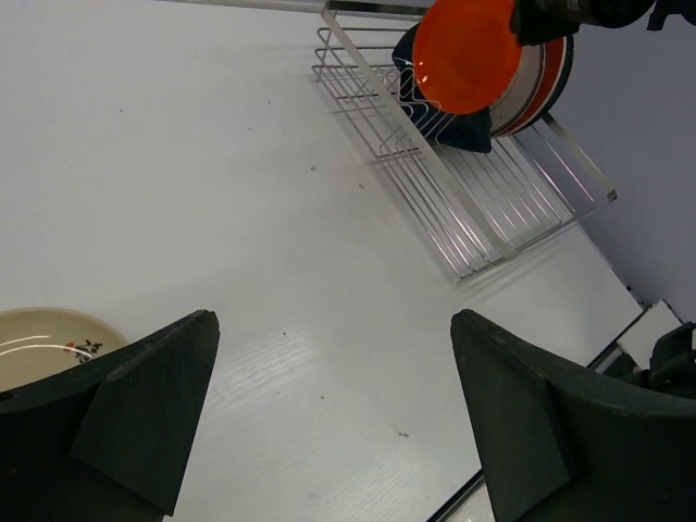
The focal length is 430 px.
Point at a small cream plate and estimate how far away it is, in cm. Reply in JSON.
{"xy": [45, 342], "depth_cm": 31.5}
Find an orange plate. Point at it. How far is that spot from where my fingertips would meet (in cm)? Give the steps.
Where the fingertips would meet: at (334, 313), depth ~ 14.9 cm
Orange plate: at (468, 51), depth ~ 53.4 cm
Ahead = object depth - fingertip depth = 53.4 - 14.9 = 38.5 cm
Right of the fingertips ~ 15.4 cm
Down from the fingertips ~ -28.9 cm
Total distance = sqrt(ahead**2 + right**2 + down**2) = sqrt(38.5**2 + 15.4**2 + (-28.9)**2) = 50.5 cm
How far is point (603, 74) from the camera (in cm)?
70.4
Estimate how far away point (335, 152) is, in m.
0.562
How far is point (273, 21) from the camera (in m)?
0.650
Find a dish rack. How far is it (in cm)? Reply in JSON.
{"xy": [492, 206], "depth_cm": 65.6}
